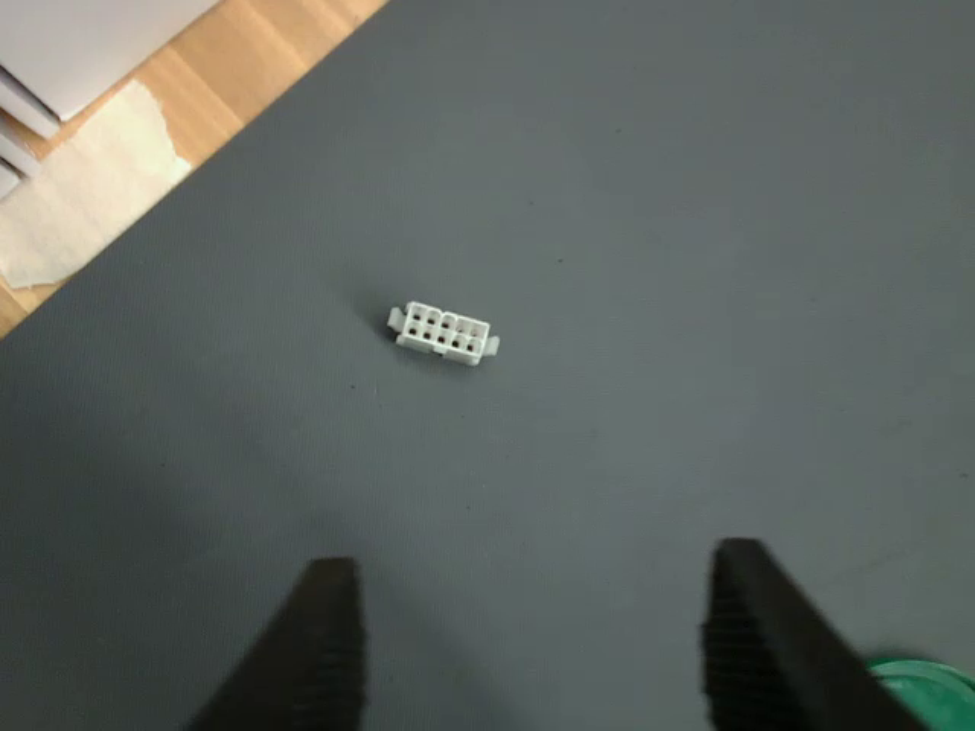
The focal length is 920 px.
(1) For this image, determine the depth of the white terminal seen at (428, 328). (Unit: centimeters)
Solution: 26.4 cm.
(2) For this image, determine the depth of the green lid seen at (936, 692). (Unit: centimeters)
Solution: 28.0 cm.
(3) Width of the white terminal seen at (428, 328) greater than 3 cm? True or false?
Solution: false
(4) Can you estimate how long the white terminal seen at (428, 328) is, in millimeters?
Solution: About 33 mm, I think.
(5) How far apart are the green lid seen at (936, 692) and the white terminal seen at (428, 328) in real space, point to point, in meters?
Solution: Estimated: 0.187 m.
